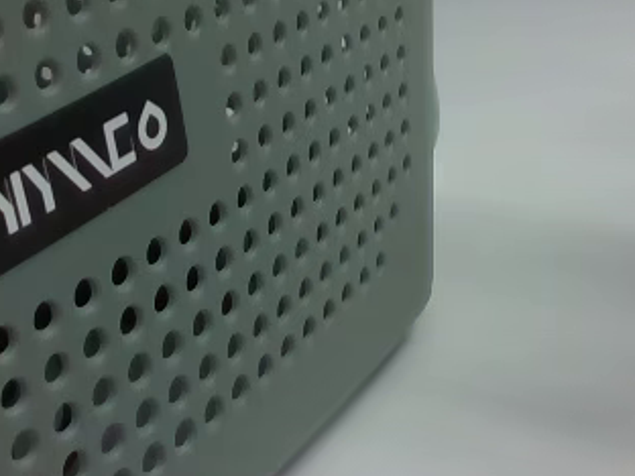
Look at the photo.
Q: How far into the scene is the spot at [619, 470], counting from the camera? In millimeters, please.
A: 304 mm
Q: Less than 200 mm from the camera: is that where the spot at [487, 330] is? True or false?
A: False
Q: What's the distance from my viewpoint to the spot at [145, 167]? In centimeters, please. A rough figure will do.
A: 23 cm
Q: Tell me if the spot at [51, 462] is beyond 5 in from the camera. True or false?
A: True
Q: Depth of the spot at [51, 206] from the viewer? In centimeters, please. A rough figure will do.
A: 21 cm
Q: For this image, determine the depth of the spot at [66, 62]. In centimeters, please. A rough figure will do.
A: 21 cm
